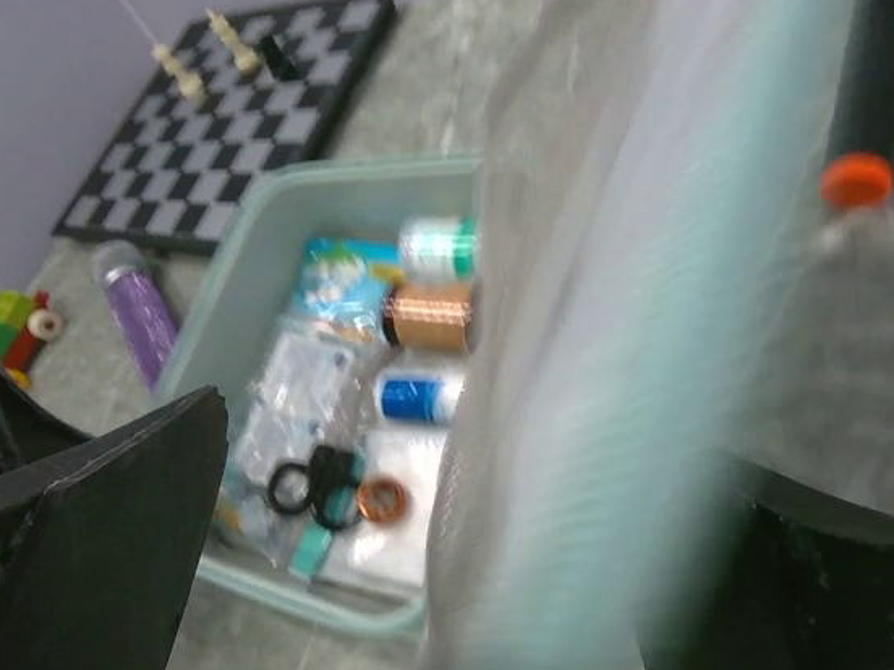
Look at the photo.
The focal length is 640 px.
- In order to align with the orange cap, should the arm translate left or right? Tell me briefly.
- Confirmed: right.
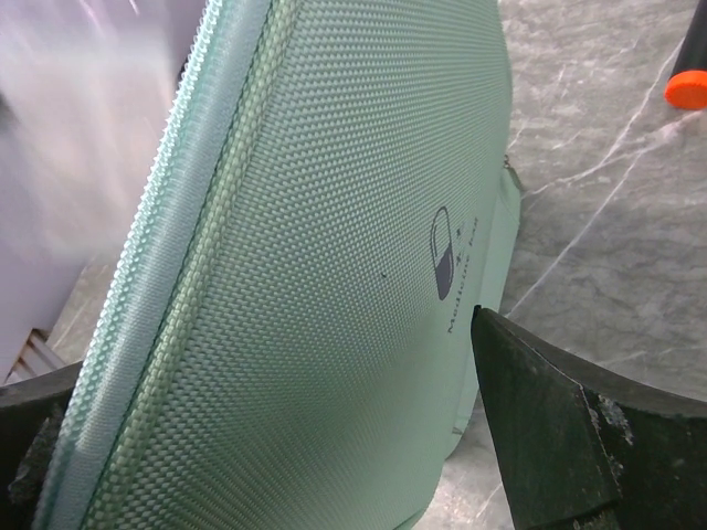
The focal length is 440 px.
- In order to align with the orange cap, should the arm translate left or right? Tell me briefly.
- Confirmed: right.
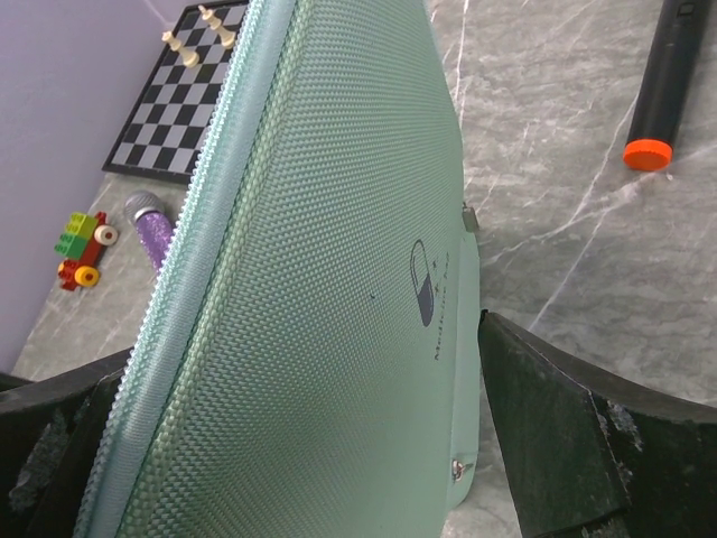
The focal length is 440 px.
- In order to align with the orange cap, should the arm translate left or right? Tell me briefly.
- Confirmed: right.
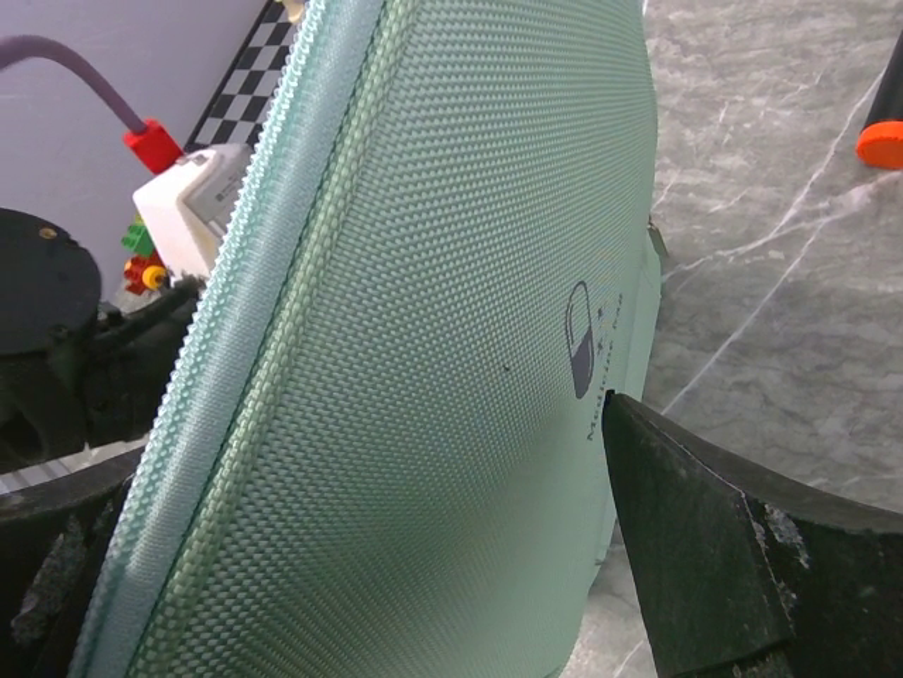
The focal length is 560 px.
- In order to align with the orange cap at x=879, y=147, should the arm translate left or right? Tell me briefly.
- Confirmed: right.
